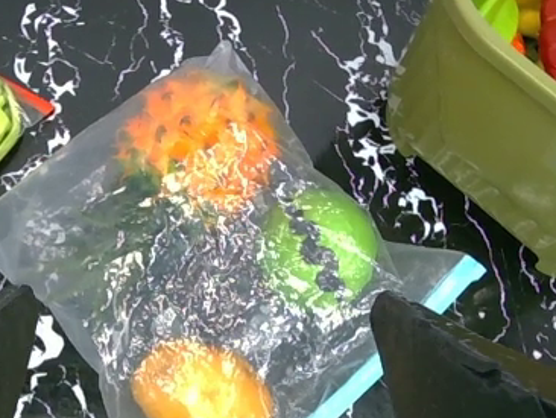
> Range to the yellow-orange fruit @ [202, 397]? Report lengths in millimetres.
344 mm from the camera.
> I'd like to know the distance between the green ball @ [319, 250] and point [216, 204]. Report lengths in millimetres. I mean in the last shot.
I get 70 mm.
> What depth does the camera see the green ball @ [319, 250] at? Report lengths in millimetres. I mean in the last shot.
Looks like 370 mm.
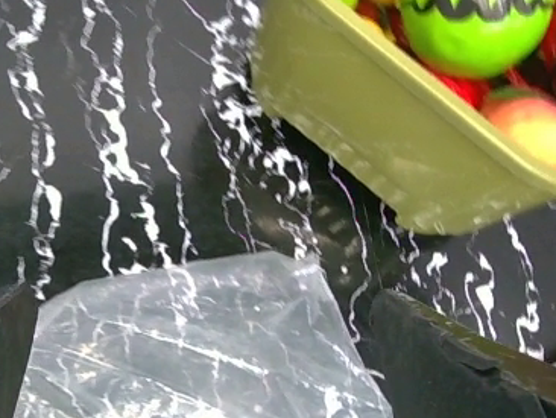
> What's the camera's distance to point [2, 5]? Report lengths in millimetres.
Maybe 458 mm.
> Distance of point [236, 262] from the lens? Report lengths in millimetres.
Around 445 mm.
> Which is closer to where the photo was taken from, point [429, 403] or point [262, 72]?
Point [429, 403] is closer to the camera.
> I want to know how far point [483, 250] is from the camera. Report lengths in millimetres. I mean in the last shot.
It's 511 mm away.
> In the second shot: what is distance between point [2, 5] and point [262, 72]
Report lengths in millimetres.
I'd say 218 mm.
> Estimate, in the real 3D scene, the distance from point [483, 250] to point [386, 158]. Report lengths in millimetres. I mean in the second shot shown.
Best guess: 152 mm.
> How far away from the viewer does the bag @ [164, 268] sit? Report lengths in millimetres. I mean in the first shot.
Depth: 360 mm.
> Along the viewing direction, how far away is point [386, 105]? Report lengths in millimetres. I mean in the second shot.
368 mm or so.
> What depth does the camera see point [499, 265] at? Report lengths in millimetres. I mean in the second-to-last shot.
I'd say 481 mm.
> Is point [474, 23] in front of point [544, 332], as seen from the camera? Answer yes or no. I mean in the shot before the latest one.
Yes.
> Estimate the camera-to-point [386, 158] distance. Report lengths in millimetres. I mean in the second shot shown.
416 mm.
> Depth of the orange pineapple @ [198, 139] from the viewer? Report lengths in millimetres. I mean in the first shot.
Somewhere near 358 mm.
